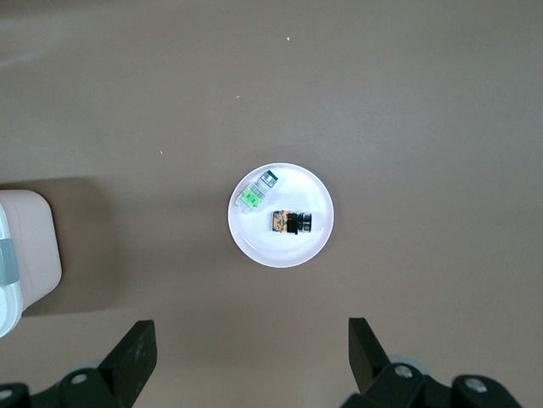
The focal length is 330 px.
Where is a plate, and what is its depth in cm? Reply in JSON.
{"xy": [299, 191], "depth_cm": 58.3}
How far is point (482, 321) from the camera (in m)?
0.603
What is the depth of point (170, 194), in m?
0.597
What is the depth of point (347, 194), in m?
0.585
